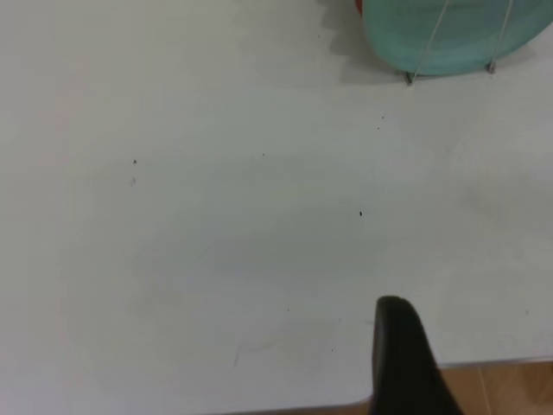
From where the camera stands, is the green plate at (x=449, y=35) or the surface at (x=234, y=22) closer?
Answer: green plate at (x=449, y=35)
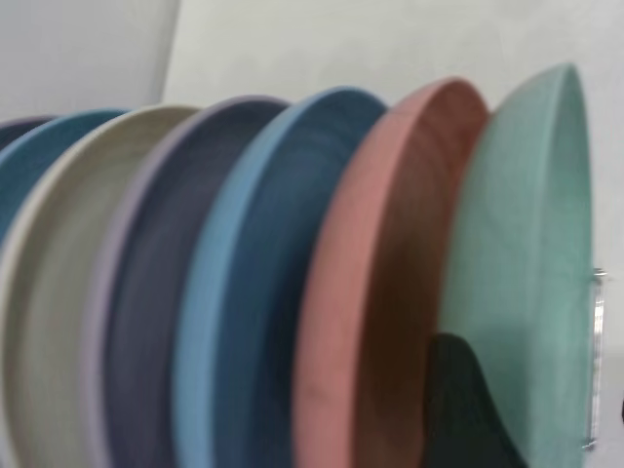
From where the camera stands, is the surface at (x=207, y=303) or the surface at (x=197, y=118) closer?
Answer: surface at (x=207, y=303)
